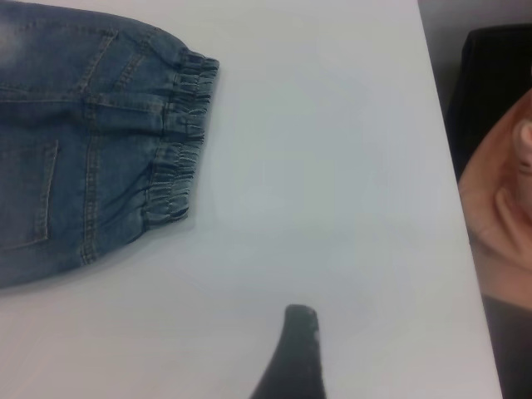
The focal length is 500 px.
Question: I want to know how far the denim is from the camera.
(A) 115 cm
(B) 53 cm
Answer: B

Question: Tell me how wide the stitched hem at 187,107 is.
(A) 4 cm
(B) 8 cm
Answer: A

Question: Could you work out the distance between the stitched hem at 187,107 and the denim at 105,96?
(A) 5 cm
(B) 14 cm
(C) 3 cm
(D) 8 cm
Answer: D

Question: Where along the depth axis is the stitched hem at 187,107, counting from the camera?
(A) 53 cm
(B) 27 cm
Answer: A

